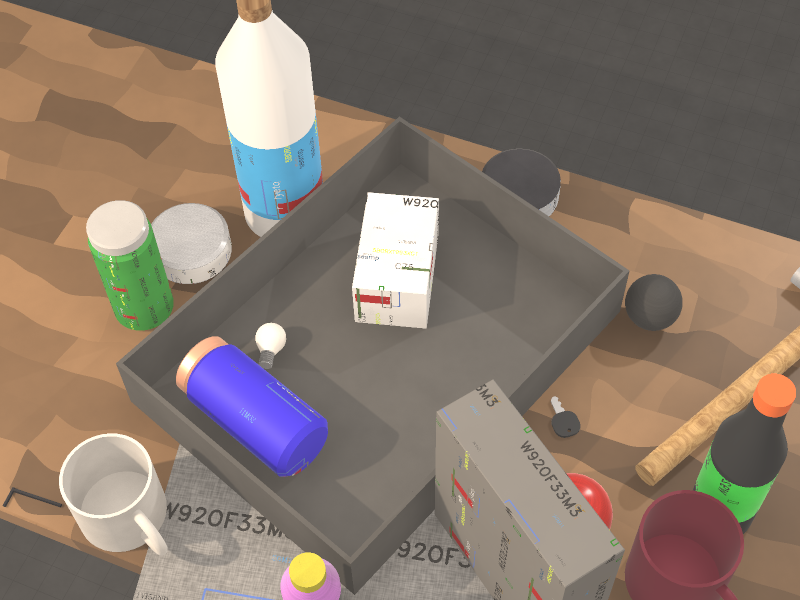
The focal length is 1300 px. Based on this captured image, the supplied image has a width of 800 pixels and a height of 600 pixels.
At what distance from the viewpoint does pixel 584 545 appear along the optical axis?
3.204 feet

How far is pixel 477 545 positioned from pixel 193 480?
0.288 metres

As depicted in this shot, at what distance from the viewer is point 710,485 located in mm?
1133

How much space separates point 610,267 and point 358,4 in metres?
1.339

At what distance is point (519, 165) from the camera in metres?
1.392

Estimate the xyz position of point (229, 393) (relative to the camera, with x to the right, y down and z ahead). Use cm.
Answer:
(-15.8, 8.7, 120.9)

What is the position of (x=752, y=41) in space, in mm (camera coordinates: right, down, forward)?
(652, -478, 2407)

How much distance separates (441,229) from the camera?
1.386 m

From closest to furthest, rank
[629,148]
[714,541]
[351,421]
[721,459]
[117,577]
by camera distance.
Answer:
[721,459]
[714,541]
[351,421]
[117,577]
[629,148]

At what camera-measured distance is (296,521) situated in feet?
3.744

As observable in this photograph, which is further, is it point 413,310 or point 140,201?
point 140,201

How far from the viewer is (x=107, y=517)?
3.718ft

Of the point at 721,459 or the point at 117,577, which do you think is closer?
the point at 721,459

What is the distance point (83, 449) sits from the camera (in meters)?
1.177

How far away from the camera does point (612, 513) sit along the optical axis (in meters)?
1.166

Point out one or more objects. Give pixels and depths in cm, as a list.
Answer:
- hex key (31,496): 122.7 cm

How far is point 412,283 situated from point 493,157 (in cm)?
20.8

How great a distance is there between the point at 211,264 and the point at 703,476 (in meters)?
0.536
